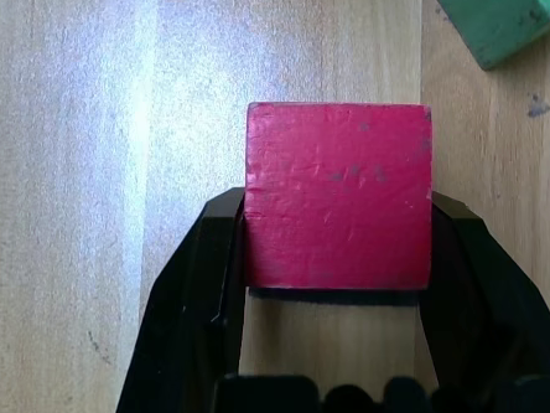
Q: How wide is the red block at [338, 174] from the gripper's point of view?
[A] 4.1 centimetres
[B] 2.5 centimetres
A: A
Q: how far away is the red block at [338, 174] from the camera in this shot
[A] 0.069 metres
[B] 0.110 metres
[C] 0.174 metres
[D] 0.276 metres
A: B
